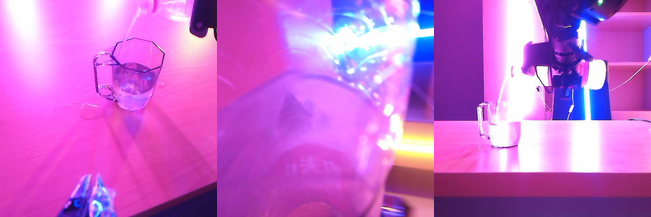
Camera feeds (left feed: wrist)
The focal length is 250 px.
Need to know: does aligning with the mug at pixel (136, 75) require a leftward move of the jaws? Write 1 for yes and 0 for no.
0
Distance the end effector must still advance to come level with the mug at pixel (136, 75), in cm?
25.5 centimeters
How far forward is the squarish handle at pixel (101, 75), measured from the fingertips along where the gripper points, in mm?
369 millimeters
